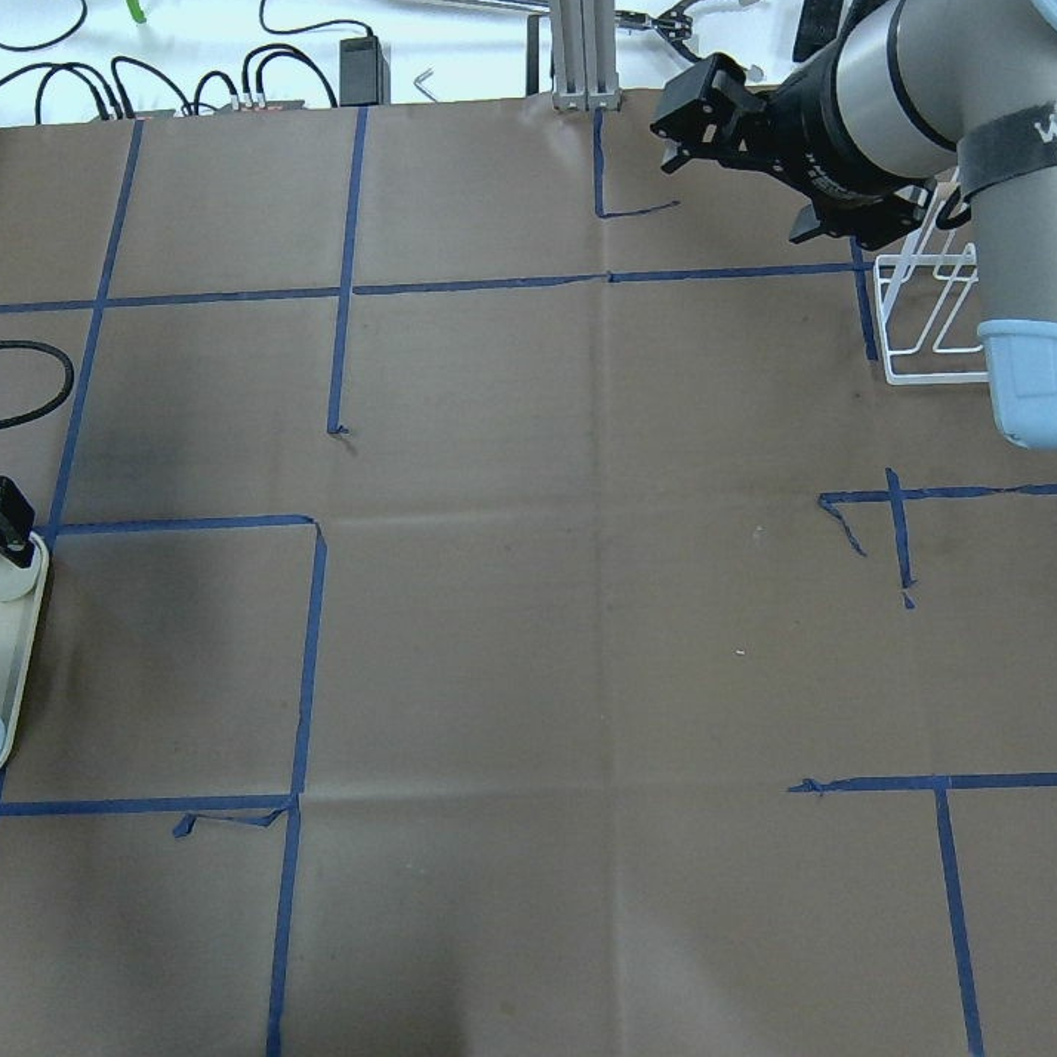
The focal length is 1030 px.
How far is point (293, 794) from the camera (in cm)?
79.8
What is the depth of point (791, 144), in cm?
48.7
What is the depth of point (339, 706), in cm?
82.8
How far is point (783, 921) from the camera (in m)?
0.743
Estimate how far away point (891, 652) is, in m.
0.823
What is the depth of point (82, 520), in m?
0.907
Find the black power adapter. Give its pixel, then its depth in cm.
(364, 71), 119.7 cm
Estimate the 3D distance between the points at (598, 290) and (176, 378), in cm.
40.3
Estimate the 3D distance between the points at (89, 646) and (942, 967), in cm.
70.8
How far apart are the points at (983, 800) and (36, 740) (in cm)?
74.0
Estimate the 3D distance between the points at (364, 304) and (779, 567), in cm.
46.3
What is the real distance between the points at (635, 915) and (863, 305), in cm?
57.0
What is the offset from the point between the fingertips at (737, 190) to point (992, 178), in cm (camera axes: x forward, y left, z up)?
-25.9, -5.1, -7.9
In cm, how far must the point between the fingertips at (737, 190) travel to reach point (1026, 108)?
28.7
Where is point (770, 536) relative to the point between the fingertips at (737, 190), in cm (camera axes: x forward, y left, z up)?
24.0, -6.3, -21.2
